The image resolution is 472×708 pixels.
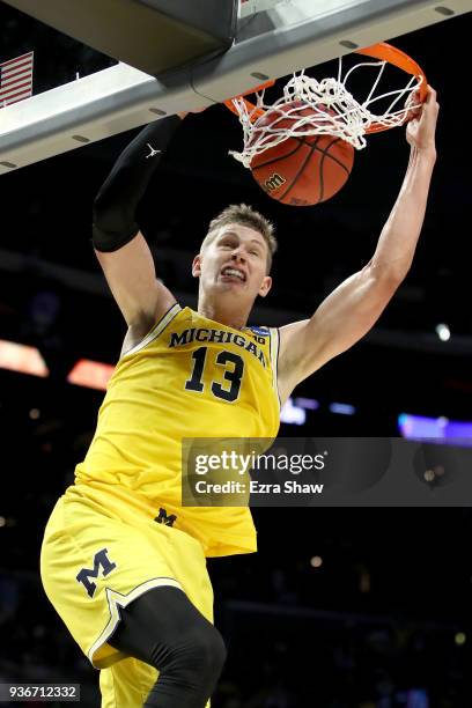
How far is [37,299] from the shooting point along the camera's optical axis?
15.0m

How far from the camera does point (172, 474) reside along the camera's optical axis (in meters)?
3.85

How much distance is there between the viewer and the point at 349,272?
15.6 meters

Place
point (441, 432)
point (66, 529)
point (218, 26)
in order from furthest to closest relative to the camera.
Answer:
1. point (441, 432)
2. point (66, 529)
3. point (218, 26)

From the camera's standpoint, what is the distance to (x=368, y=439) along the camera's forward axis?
668 inches

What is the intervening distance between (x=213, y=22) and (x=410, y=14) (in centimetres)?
63

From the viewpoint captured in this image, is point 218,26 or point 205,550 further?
point 205,550

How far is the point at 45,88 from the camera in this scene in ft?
11.8

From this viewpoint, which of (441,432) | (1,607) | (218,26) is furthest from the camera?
(441,432)

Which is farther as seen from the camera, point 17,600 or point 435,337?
point 435,337

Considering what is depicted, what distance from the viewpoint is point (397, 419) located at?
16.8 m

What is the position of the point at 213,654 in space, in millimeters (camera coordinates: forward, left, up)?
(3234, 66, -880)

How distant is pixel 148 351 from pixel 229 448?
487mm

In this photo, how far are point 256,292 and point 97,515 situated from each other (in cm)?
124

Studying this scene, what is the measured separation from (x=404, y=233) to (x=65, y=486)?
11010 millimetres

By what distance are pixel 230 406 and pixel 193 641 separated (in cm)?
103

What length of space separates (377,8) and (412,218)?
147 centimetres

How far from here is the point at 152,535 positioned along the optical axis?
3736 mm

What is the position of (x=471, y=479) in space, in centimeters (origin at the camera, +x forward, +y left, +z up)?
(1547, -330, -176)

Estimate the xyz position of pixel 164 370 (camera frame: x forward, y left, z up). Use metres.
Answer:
(4.07, 0.26, -0.06)

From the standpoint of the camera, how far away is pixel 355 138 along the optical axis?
4.21 m

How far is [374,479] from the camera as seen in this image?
12367 millimetres

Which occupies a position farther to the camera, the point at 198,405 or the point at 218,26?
the point at 198,405
